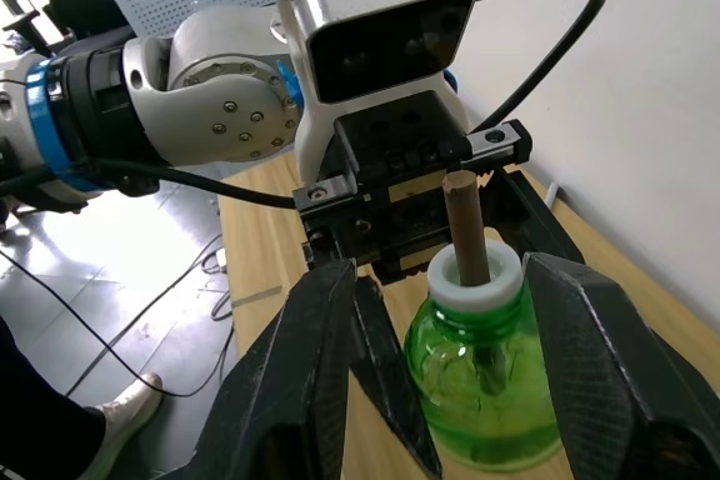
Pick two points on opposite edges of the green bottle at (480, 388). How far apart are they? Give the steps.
Physical size ~ 5.6 cm
Edge pixels: (451, 245), (497, 470)
Size in pixels = sqrt((497 - 451)**2 + (470 - 245)**2) = 230 px
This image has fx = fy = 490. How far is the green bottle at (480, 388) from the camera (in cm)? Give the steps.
Depth = focal length * physical size / size in pixels = 490 * 5.6 / 230 = 11.9 cm
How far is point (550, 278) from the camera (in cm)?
8.8
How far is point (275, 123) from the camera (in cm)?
21.2
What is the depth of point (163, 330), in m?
1.238
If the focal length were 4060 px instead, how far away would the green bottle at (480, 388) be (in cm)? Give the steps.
Depth = focal length * physical size / size in pixels = 4060 * 5.6 / 230 = 98.9 cm
